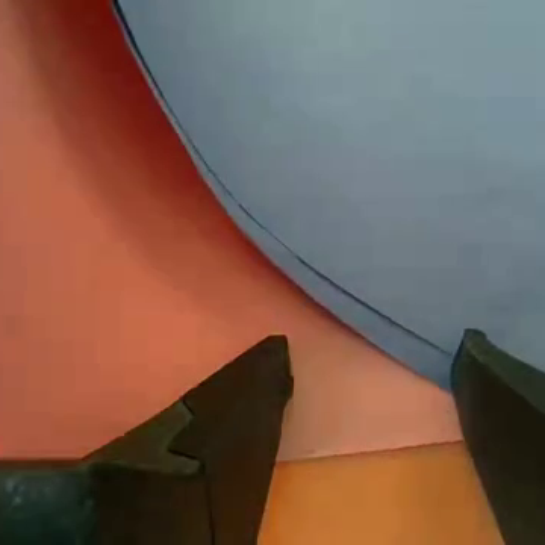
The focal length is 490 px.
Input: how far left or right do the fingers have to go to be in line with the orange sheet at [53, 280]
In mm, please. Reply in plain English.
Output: With respect to the gripper tips, the lateral displacement of the orange sheet at [53, 280] is 73 mm left.
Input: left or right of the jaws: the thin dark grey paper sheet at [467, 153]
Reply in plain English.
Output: To reach the thin dark grey paper sheet at [467, 153], the hand has to go right.
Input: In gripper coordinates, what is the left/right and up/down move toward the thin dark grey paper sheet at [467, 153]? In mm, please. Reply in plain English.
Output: The alignment correction needed for the thin dark grey paper sheet at [467, 153] in the gripper's own frame is 25 mm right and 43 mm up.
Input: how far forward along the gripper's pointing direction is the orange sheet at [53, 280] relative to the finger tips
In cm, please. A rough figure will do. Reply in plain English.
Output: Along where the gripper points, the separation between its tips and the orange sheet at [53, 280] is 1 cm.
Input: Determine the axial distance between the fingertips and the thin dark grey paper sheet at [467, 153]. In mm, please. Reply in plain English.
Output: Only counting the approach direction, the thin dark grey paper sheet at [467, 153] is forward of the fingertip plane by 25 mm.
